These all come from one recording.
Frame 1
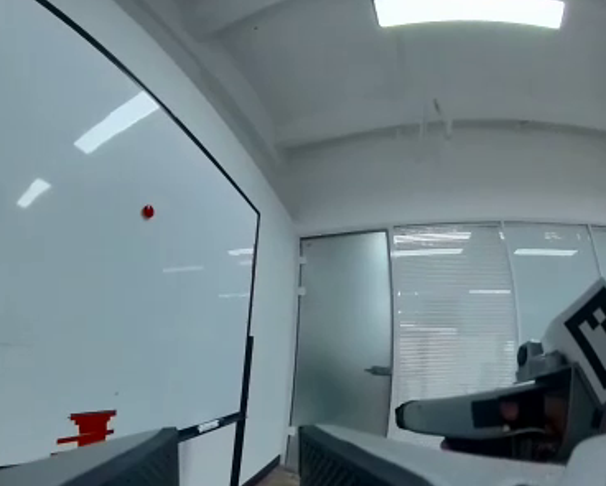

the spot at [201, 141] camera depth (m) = 1.303
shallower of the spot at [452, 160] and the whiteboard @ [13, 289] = whiteboard @ [13, 289]
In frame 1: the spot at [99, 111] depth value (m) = 0.427
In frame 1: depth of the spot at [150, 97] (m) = 0.587
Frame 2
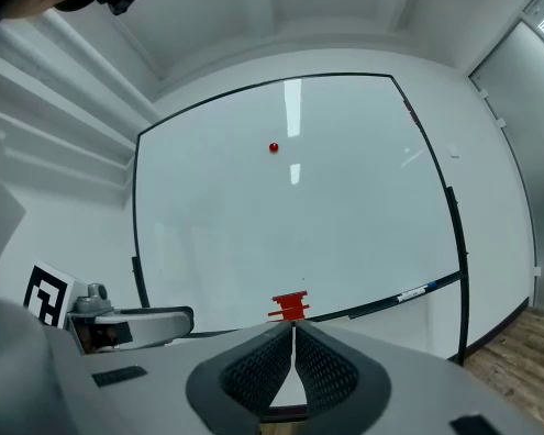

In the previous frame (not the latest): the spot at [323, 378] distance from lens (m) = 2.064
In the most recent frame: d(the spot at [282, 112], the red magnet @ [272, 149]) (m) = 0.163
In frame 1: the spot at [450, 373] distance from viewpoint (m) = 1.821
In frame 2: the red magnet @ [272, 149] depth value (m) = 0.535
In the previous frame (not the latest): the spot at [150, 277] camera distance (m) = 0.507
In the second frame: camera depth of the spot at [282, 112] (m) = 0.558
